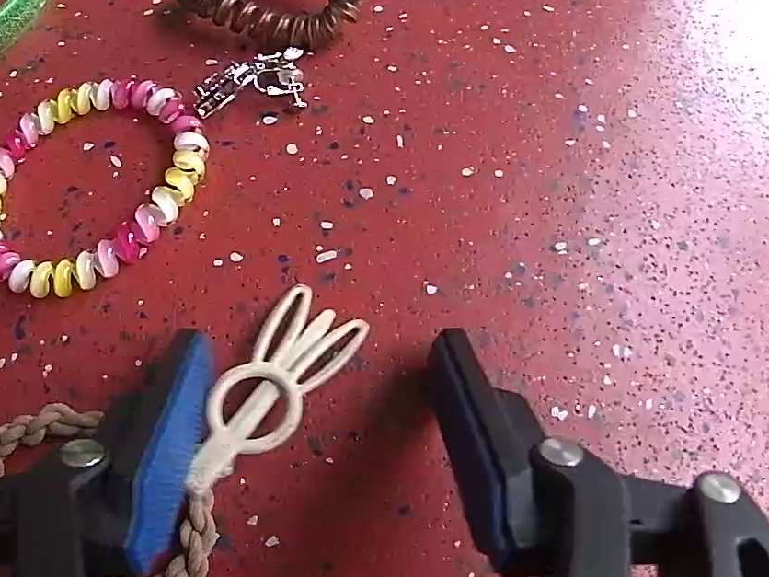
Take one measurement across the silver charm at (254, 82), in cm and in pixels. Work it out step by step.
True size ≈ 3.0 cm
Endpoints: (195, 88), (302, 78)
Size in the image = √((302 − 195)² + (88 − 78)²) = 107 px
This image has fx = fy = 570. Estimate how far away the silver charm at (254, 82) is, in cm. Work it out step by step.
Distance from the camera = focal length × true size / size in the image = 570 × 3.0 / 107 = 16.0 cm
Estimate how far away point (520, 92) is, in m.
0.163
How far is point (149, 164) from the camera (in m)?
0.151
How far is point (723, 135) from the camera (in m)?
0.157
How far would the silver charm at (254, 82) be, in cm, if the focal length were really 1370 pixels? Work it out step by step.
Distance from the camera = focal length × true size / size in the image = 1370 × 3.0 / 107 = 38.4 cm
